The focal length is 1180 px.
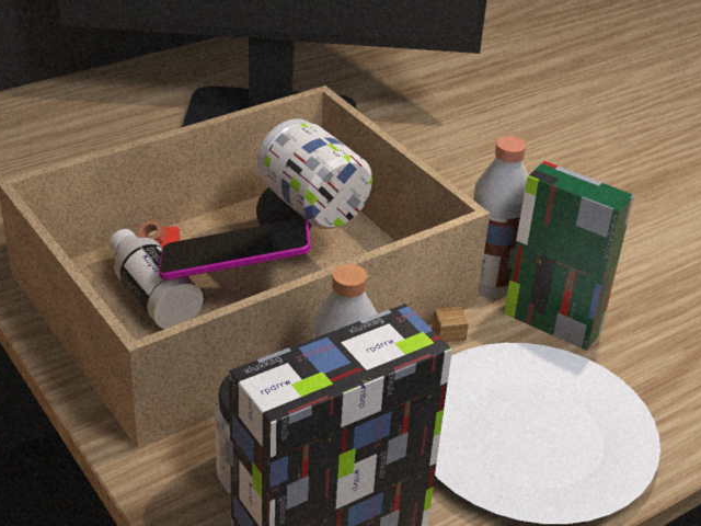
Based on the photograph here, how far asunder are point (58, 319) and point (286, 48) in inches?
19.23

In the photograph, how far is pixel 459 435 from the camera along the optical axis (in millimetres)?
1102

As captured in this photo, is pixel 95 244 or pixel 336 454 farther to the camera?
pixel 95 244

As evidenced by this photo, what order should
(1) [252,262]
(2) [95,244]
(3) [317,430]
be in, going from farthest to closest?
(2) [95,244] → (1) [252,262] → (3) [317,430]

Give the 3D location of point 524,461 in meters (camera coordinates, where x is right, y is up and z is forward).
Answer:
(0.159, -0.182, 1.081)

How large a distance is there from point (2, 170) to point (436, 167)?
530mm

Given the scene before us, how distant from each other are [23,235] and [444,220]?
16.98 inches

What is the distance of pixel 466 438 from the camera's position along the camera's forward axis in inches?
43.30

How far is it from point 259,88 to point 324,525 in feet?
2.409

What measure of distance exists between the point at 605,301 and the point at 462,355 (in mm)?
157

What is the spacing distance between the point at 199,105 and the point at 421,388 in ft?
2.536

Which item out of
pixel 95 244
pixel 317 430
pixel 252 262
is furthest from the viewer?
pixel 95 244

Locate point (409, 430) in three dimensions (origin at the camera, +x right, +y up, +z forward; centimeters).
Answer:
(4.5, -12.8, 90.0)

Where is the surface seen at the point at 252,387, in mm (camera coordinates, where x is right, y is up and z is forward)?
(-69, -88, 829)

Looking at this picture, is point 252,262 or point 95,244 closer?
point 252,262

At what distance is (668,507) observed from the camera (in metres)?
1.055

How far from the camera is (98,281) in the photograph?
4.127 ft

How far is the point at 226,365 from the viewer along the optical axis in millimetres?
1082

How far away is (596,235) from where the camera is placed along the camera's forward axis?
3.719 feet

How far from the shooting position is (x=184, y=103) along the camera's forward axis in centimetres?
156.7

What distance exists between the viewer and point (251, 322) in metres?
1.071

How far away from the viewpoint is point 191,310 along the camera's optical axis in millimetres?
1201
